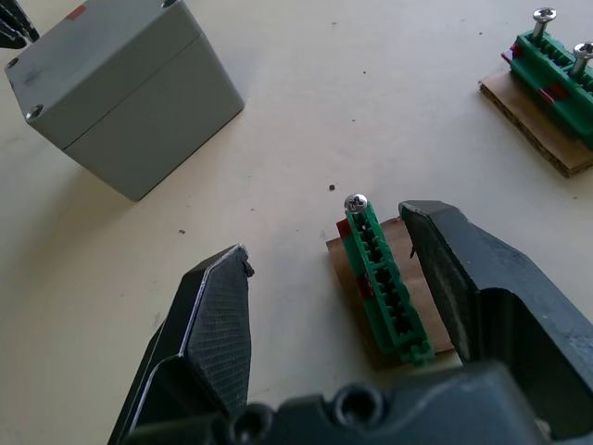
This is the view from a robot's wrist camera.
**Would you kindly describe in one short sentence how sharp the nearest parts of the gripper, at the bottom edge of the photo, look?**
The nearest gripper parts at the bottom edge look blurry and out of focus.

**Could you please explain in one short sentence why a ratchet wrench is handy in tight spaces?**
It can keep turning a fastener with short back-and-forth swings, without being lifted off and repositioned.

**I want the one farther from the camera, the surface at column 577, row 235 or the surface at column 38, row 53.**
the surface at column 38, row 53

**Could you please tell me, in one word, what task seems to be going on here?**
Assembly

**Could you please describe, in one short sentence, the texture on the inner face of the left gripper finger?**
The inner face of the left finger has a fine ridged texture.

